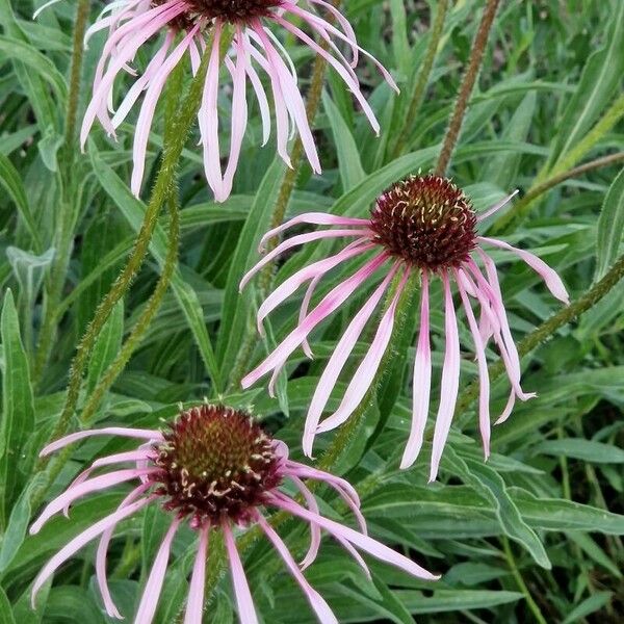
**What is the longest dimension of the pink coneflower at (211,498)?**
about 8.8 centimetres

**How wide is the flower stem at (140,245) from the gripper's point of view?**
about 0.3 centimetres

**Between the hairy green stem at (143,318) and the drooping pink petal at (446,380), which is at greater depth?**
the hairy green stem

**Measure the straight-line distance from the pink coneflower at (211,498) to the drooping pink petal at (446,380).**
about 5.8 centimetres

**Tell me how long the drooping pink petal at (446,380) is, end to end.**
about 4.6 centimetres

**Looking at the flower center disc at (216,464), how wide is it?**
about 2.8 centimetres

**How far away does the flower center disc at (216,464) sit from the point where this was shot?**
about 36.1 centimetres

